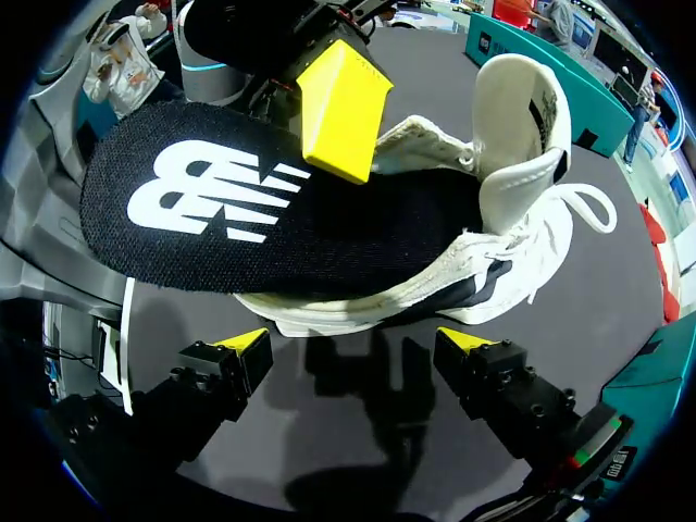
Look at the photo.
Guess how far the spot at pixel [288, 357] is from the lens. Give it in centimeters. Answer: 17.3
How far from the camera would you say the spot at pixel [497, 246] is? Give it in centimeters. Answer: 8.6
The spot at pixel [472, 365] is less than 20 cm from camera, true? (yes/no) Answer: yes
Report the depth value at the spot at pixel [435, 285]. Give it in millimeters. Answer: 86
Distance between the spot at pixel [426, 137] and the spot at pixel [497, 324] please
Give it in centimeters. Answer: 16.4
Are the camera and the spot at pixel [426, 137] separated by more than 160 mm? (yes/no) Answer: no
